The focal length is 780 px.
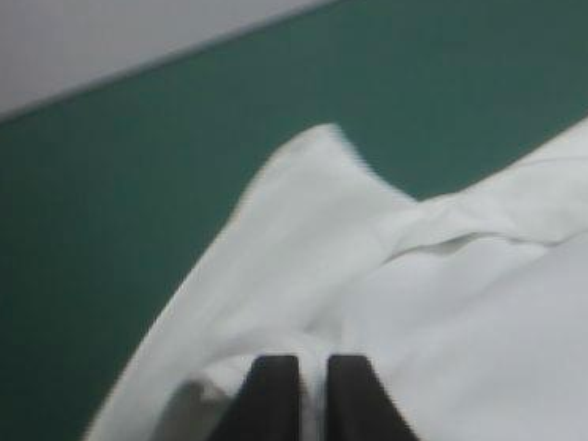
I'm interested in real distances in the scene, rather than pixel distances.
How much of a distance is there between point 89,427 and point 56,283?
0.073 meters

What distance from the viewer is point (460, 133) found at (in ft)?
1.389

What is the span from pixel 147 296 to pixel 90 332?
0.100 ft

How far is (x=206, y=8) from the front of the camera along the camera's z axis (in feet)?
1.502

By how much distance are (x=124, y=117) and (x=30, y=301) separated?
111 mm

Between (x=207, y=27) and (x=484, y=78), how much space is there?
6.37 inches

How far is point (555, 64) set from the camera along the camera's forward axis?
0.446 metres

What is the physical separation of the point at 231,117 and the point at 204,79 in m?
0.030

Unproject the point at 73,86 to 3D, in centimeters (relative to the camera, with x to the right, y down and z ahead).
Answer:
(-12.1, -7.4, 43.2)

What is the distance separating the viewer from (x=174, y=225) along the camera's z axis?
0.394m

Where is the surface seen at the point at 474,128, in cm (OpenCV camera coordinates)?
(9.9, -5.0, 42.5)

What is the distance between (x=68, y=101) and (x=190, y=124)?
68 millimetres

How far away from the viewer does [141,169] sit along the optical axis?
1.342ft

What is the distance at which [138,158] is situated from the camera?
0.412 metres

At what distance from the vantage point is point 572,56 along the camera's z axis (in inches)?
17.67

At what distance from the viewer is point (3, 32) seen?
1.457 feet

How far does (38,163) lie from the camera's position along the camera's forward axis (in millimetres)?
410

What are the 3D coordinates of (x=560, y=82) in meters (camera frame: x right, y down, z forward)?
(0.151, -0.078, 0.440)
